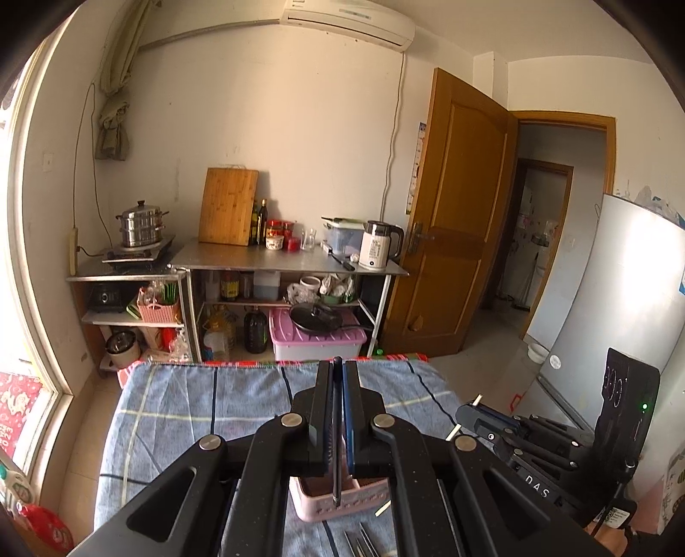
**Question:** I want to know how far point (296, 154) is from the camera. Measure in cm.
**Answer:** 137.1 centimetres

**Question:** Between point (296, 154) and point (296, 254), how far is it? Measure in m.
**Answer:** 0.615 metres

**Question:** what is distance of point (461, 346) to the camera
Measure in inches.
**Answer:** 81.1 inches

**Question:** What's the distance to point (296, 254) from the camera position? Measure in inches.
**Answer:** 55.8 inches

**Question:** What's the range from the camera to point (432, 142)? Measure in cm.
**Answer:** 119.3 centimetres

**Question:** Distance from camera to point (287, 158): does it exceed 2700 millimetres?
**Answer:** no

